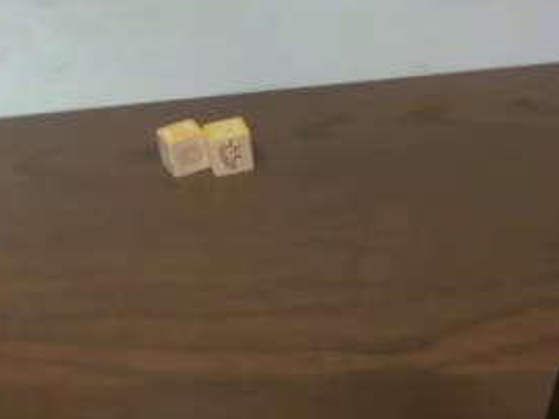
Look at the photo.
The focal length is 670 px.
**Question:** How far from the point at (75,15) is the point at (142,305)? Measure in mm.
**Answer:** 303 millimetres

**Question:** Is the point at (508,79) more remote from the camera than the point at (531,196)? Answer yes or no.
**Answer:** Yes

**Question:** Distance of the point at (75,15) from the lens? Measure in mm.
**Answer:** 557 millimetres

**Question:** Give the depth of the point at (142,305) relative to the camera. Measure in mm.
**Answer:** 377 millimetres

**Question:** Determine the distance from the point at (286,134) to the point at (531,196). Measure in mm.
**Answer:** 185 millimetres

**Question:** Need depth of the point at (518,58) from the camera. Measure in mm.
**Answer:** 577 millimetres

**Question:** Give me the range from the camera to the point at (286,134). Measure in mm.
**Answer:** 528 millimetres

